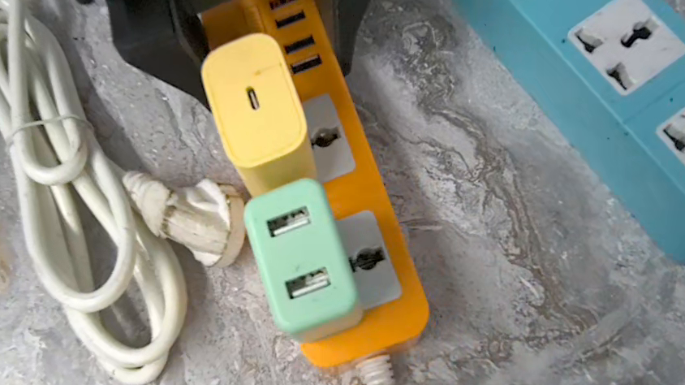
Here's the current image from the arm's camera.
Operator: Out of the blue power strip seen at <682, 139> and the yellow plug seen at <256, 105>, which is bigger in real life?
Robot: The blue power strip.
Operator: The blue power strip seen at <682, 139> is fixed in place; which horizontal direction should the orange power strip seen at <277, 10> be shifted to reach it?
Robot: Right.
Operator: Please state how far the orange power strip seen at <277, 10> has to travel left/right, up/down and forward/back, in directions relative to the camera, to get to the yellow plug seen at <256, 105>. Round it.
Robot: Left 0 cm; down 5 cm; back 4 cm.
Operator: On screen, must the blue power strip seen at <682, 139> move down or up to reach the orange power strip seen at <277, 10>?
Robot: Up.
